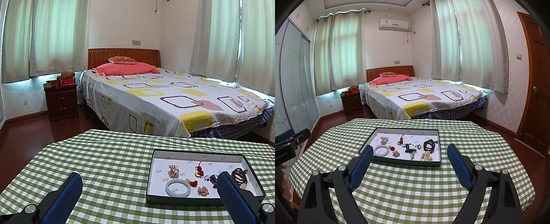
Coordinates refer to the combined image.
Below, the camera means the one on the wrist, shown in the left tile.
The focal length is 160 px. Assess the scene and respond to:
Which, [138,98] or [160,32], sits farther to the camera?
[160,32]

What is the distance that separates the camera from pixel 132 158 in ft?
1.80

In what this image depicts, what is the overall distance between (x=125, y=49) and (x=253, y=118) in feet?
7.46

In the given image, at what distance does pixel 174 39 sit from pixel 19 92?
106.45 inches

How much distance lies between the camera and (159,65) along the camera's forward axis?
314.2 cm

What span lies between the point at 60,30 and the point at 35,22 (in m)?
0.43

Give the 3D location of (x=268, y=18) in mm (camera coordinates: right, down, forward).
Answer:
(1394, -1099, 1154)

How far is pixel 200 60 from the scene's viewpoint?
217.6 cm

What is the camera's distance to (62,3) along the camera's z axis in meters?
1.89

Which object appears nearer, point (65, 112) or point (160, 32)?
point (65, 112)

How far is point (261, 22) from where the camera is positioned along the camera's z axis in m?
1.26

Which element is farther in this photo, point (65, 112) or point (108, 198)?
point (65, 112)

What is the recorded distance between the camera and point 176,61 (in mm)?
2747

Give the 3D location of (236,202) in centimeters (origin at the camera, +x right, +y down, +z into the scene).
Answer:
(5.8, 5.2, 7.2)

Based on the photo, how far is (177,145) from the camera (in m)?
0.64

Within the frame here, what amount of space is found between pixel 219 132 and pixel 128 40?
242.4 cm

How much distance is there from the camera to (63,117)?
216.2 centimetres

